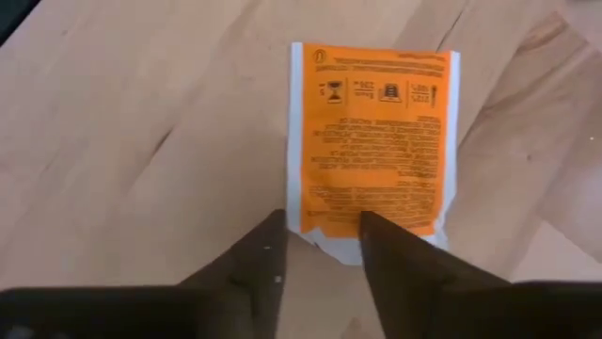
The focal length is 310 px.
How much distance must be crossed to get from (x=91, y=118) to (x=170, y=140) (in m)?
0.024

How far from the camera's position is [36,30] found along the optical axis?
9.1 centimetres

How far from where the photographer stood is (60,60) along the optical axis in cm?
9.3

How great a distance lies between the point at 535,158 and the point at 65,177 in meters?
0.175

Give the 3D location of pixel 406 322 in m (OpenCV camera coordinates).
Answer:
(0.028, 0.038, 0.077)

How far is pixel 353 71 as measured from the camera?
9.2cm

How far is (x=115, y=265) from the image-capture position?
0.315 ft

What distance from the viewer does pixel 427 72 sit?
97 millimetres

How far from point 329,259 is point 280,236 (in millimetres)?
26

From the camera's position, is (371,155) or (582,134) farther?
(582,134)

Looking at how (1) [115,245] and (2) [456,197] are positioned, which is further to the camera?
(2) [456,197]

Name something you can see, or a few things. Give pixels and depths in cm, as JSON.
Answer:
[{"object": "orange tea sachet", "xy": [371, 132], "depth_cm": 9.4}]

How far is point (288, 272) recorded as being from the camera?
0.107 m

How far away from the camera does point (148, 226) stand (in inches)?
3.85

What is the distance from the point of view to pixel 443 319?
0.062m

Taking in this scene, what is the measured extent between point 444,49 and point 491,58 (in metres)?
0.022

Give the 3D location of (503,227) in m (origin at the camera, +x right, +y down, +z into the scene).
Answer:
(0.084, 0.023, 0.124)
